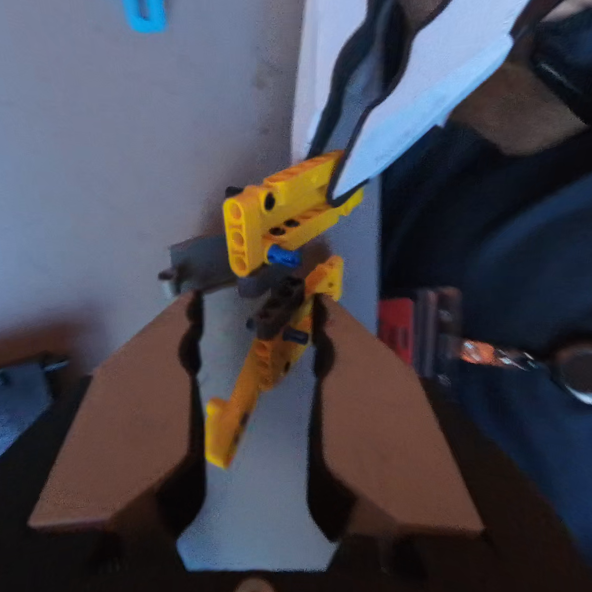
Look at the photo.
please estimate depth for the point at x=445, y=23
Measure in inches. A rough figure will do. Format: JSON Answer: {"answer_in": 5}
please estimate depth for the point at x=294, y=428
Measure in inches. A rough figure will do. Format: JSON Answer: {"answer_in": 7}
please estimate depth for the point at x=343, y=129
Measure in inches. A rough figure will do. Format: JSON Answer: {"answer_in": 8}
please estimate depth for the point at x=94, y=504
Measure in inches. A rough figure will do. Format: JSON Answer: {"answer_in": 2}
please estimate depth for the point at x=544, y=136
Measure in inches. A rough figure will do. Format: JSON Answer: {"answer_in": 10}
